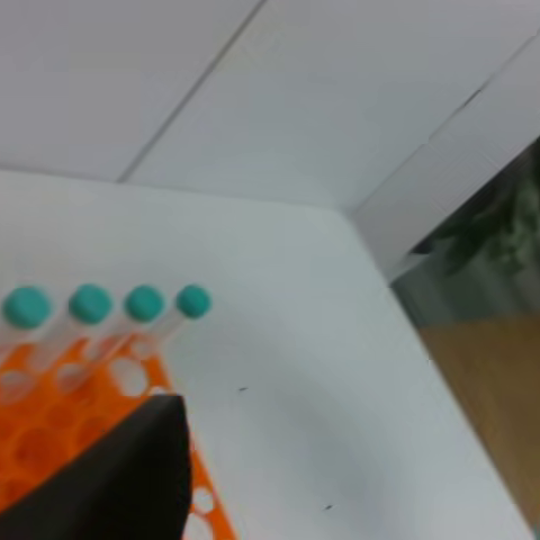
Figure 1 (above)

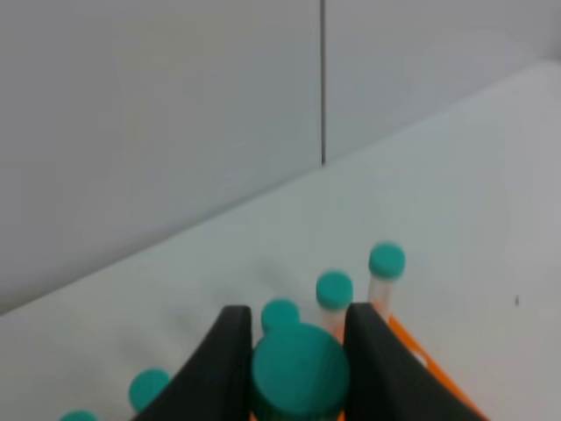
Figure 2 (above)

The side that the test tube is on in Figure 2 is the right.
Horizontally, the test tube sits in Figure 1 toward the left.
